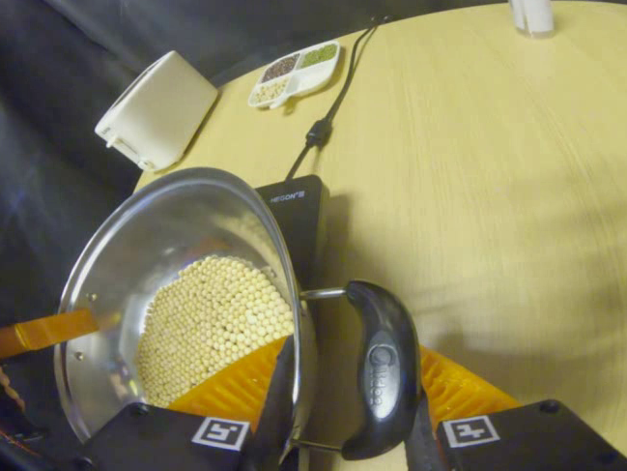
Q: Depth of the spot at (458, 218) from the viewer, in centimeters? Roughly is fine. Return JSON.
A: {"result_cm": 23}
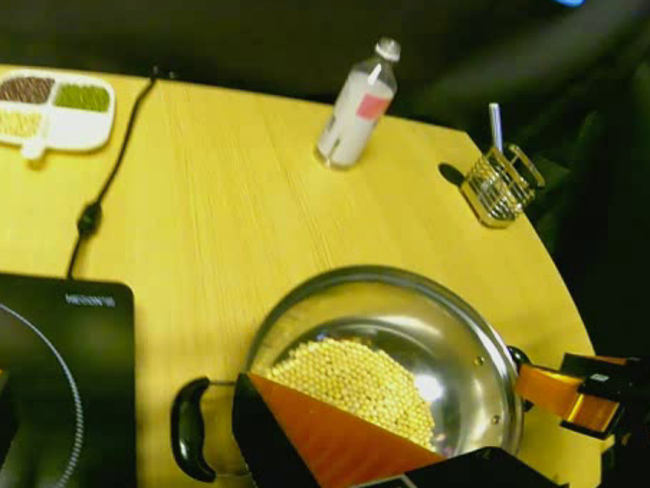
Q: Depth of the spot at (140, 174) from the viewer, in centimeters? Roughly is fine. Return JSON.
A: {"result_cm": 46}
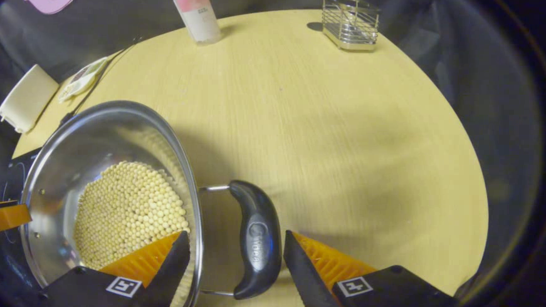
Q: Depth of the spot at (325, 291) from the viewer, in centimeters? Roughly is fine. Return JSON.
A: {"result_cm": 7}
